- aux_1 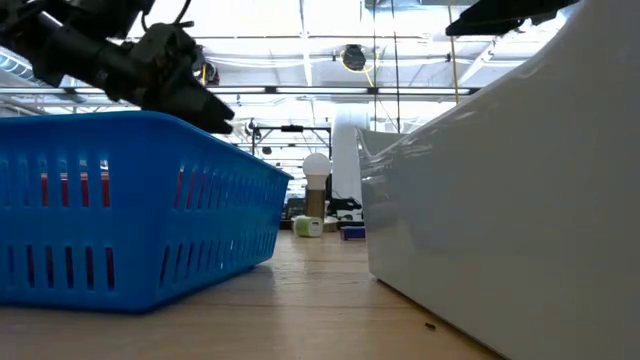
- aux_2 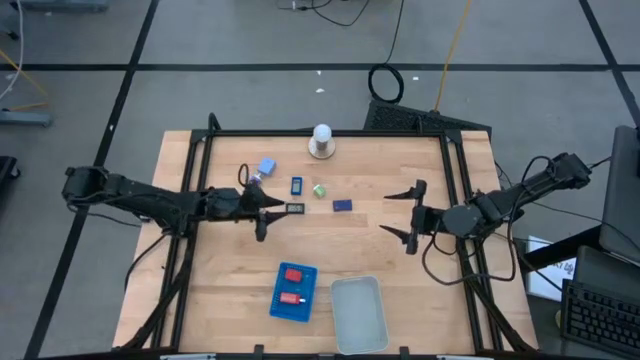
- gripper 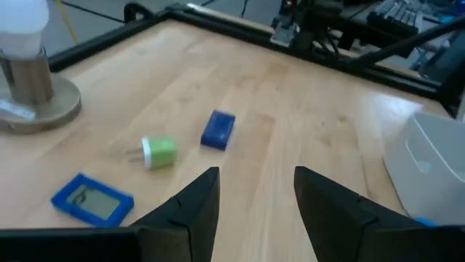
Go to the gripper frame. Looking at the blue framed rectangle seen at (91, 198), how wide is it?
approximately 3.6cm
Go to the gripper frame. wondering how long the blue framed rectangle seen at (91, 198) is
approximately 6.5cm
